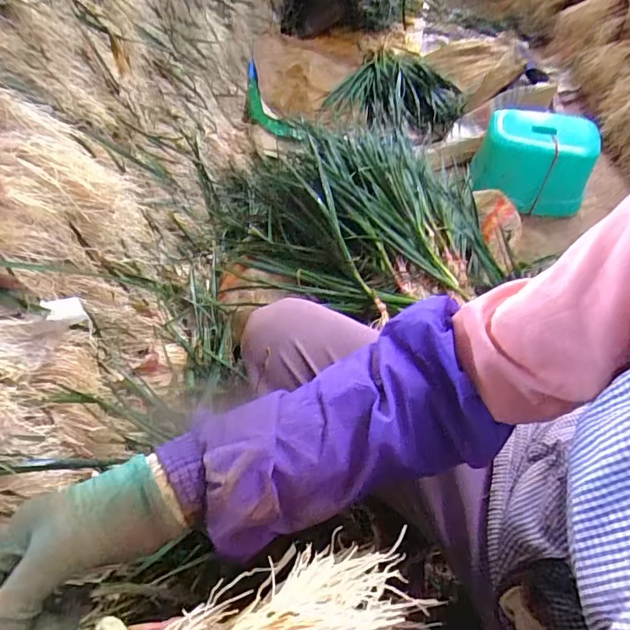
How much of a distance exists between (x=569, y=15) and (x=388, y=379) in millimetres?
1858

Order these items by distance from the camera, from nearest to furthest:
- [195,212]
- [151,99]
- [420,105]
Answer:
1. [151,99]
2. [195,212]
3. [420,105]

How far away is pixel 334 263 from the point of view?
75.2 centimetres

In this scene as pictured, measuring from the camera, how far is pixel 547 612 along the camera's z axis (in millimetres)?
333

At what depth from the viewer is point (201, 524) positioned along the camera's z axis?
0.30m

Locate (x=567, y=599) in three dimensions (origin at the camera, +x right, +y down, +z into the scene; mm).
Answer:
(187, 211, 334)

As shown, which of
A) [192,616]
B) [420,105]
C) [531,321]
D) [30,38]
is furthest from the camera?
[420,105]

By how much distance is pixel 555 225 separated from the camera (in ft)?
3.90

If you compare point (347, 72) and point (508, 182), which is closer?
point (508, 182)

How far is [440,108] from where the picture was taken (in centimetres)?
145.8

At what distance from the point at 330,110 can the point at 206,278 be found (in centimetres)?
96.5

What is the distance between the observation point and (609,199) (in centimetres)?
118.0

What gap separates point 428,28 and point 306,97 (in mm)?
875

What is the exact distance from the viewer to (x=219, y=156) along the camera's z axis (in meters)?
1.10

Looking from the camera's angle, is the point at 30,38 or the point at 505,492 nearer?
the point at 505,492

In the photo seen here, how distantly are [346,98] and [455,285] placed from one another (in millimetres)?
1114

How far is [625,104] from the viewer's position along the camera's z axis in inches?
50.57

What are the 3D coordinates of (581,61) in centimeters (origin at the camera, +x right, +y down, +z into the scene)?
(89.9, -85.5, 153.2)

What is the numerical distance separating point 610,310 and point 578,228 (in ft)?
3.59

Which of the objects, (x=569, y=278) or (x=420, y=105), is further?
(x=420, y=105)

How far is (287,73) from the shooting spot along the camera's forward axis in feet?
5.11

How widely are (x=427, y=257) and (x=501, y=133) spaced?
63.2cm

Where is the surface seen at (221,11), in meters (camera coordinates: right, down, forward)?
(-0.262, -0.854, 1.293)
